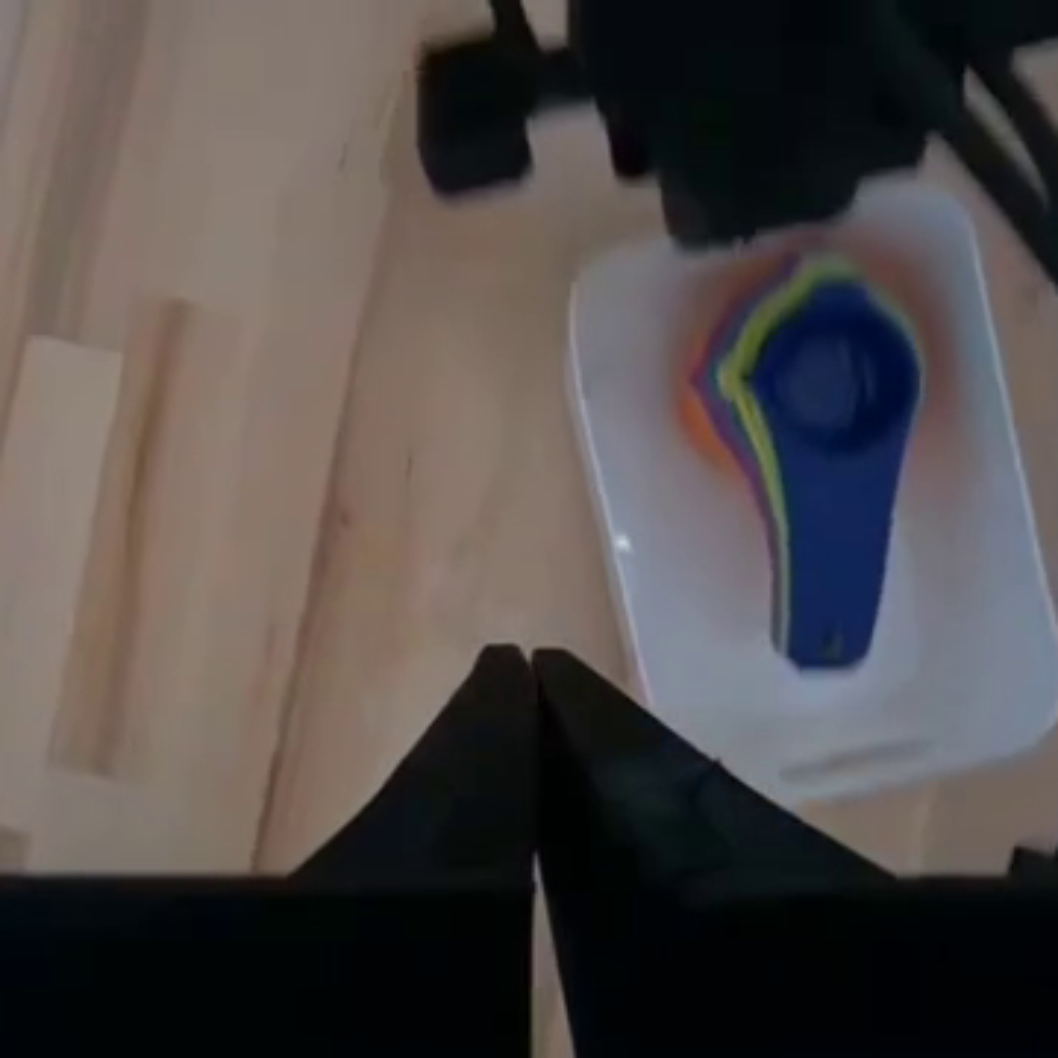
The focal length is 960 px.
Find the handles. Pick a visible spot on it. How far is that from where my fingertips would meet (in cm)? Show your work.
Where the fingertips would meet: pixel (544, 704), depth ≈ 11.0 cm
Handles: pixel (833, 603), depth ≈ 34.5 cm
Forward = object depth - fingertip depth = 34.5 - 11.0 = 23.5 cm
Right of the fingertips ≈ 12.7 cm
Down from the fingertips ≈ 0.5 cm
Distance = √(forward² + right² + down²) = √(23.5² + 12.7² + 0.5²) = 26.7 cm
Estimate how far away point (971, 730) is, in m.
0.402
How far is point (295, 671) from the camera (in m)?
0.396
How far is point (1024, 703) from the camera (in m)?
0.402
